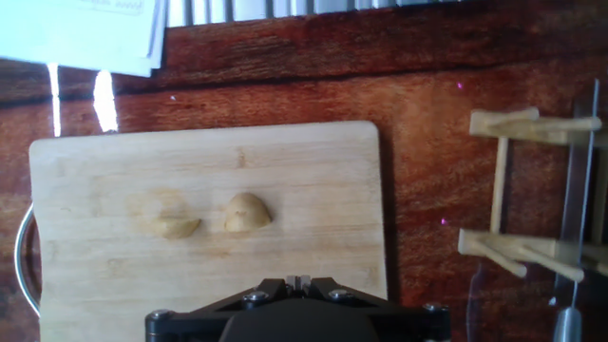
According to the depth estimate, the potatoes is 15 in from the camera.
